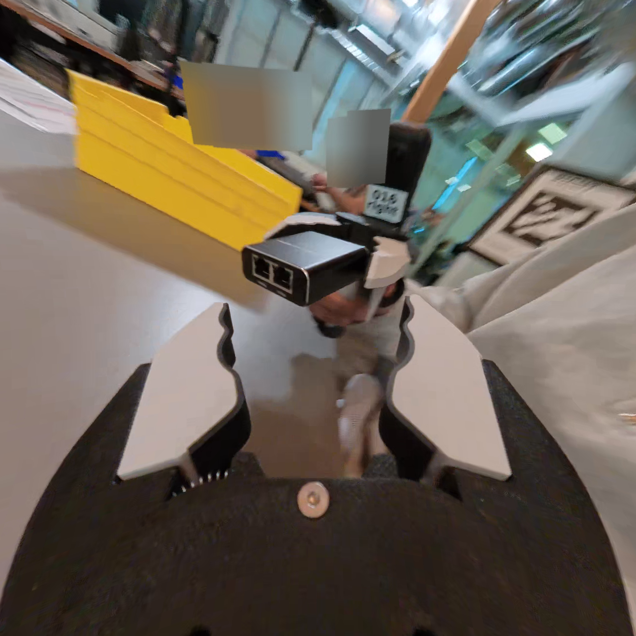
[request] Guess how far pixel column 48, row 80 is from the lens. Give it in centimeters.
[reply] Around 320.1 centimeters
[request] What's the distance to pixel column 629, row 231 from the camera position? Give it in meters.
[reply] Around 0.259 meters
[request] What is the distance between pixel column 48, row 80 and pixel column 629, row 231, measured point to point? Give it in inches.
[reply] Around 211.3 inches
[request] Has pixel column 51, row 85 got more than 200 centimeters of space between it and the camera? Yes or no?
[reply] Yes
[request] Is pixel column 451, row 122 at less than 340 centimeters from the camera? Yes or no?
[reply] No
